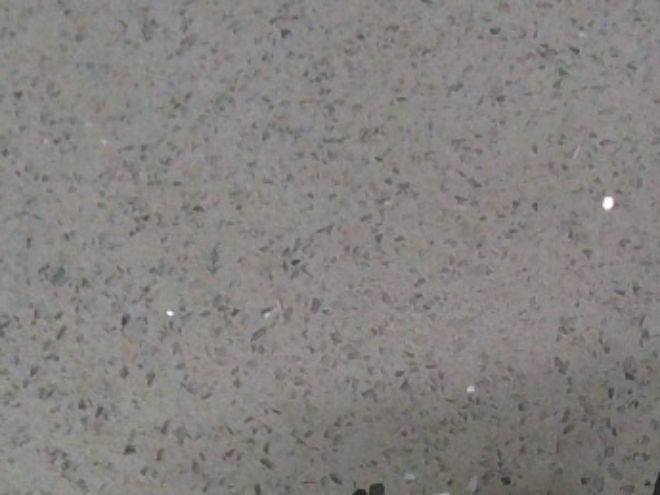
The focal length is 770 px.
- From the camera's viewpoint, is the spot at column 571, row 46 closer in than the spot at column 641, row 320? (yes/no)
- no
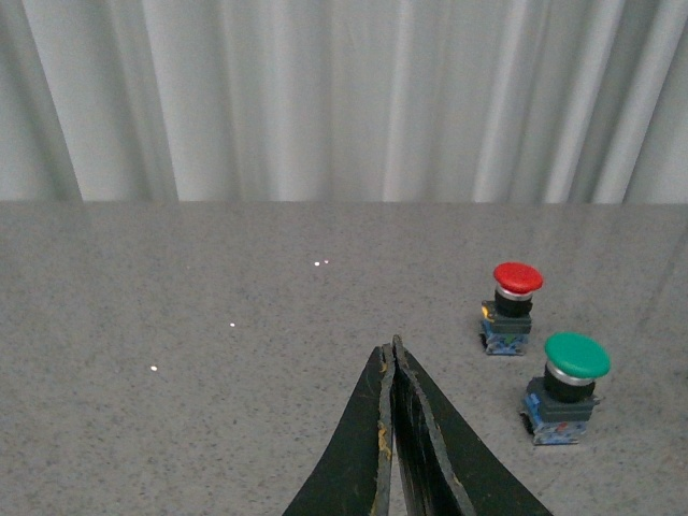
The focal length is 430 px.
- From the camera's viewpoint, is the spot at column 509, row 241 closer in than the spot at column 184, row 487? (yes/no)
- no
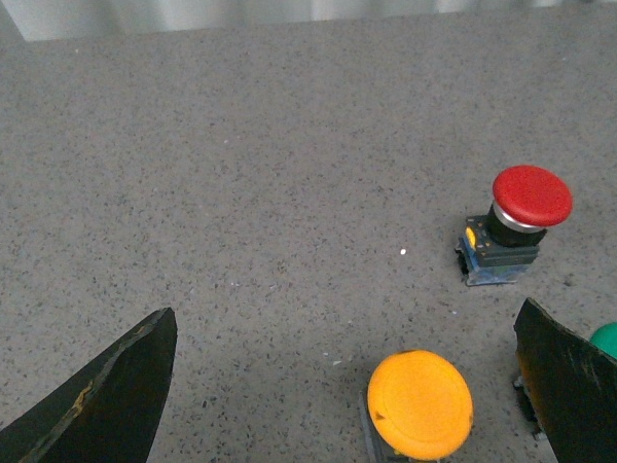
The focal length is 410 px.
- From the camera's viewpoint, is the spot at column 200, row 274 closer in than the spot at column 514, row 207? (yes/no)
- no
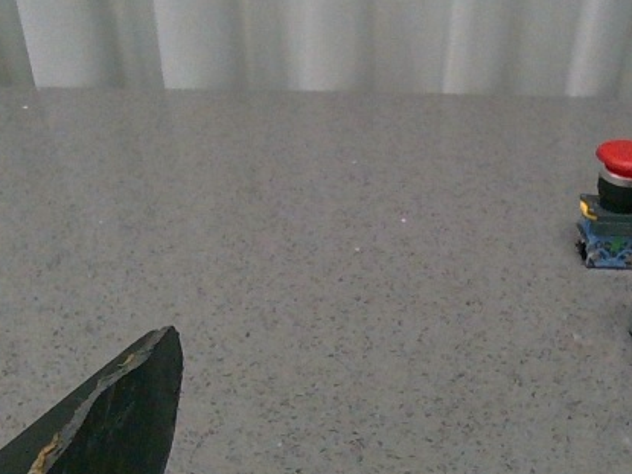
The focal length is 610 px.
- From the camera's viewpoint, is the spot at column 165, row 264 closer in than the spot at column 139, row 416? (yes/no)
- no
